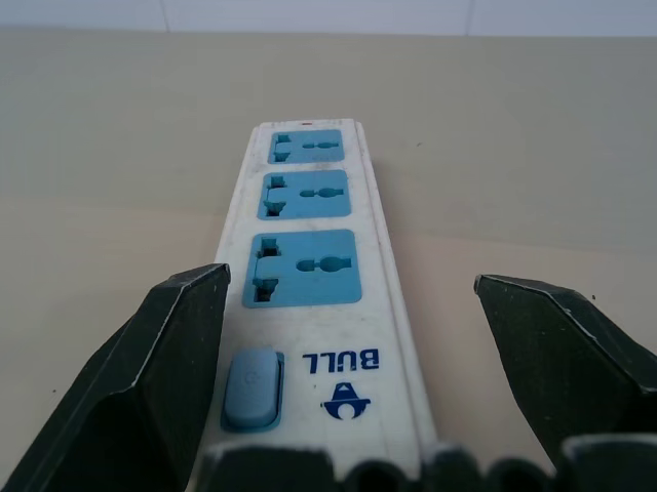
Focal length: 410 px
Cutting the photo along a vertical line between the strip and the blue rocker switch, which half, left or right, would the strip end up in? right
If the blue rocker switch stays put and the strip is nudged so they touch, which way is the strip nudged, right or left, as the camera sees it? left
